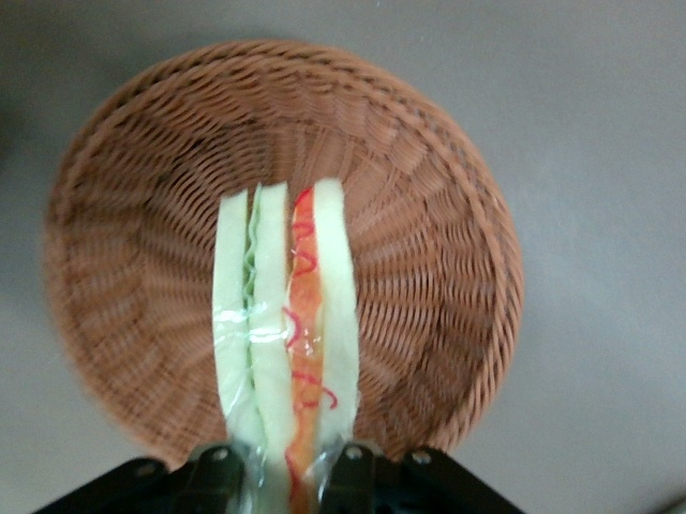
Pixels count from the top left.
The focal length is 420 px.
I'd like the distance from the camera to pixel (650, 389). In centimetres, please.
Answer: 29.9
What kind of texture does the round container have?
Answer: It has a woven, wicker-like texture with a braided-looking rim.
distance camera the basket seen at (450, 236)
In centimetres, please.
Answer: 25.5
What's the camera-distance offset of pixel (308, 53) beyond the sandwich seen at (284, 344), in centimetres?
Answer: 7.4
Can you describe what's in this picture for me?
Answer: A round brown wicker basket sits on a plain grey surface, seen from above. A sandwich-like item in clear wrapping, with pale bread-like layers, a green frill and an orange strip with red squiggles, is over the basket. Two black gripper fingers come in from the bottom edge, on either side of the item.
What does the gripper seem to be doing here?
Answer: Moving a wrapped sandwich into or out of a basket
